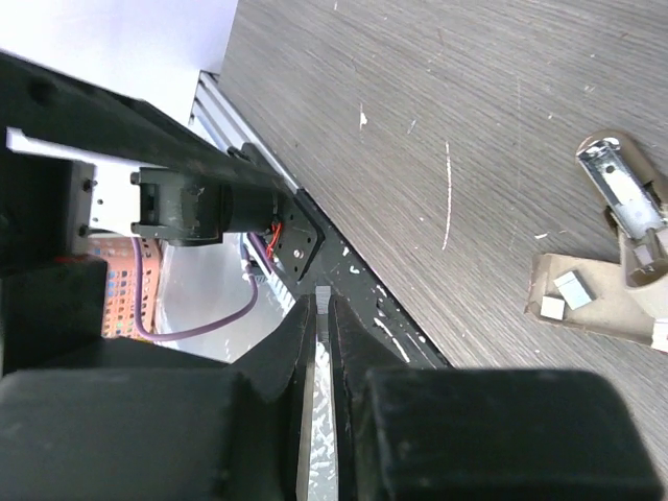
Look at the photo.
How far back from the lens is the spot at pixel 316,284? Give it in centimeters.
42.9

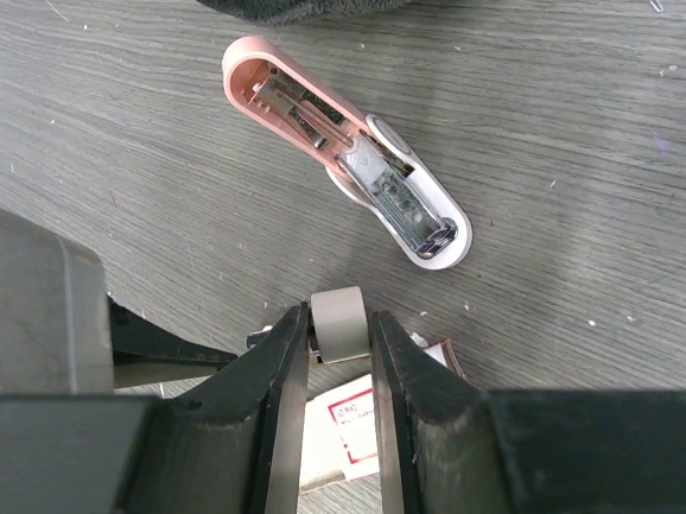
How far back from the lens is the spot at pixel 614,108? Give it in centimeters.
15.7

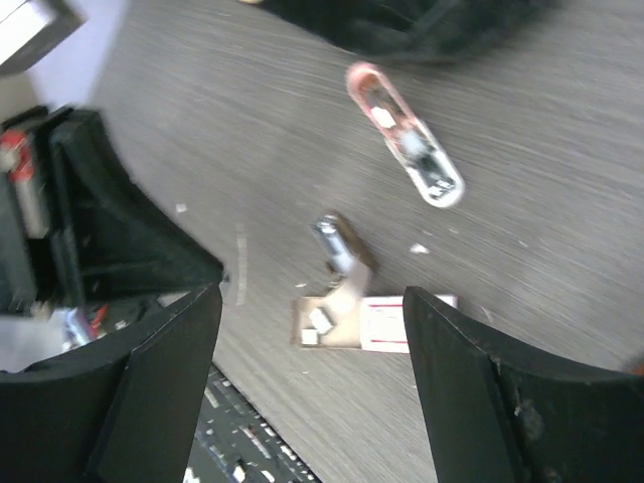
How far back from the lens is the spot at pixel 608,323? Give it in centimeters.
21.9

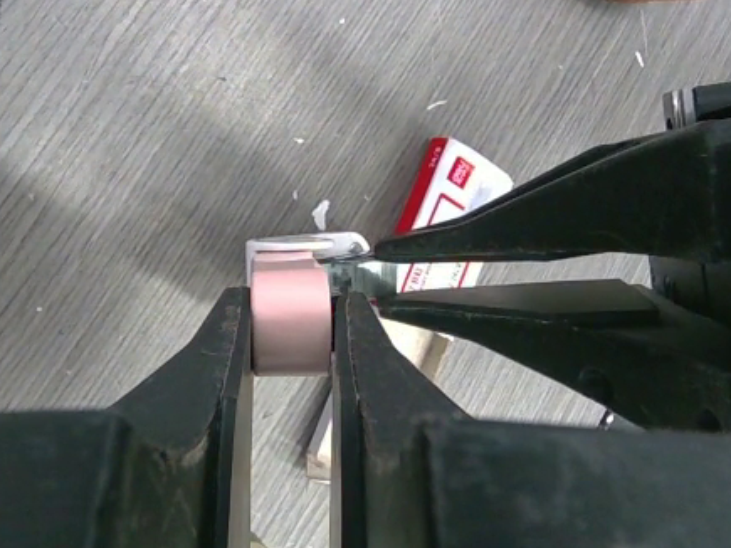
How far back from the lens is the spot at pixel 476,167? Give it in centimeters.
25.2

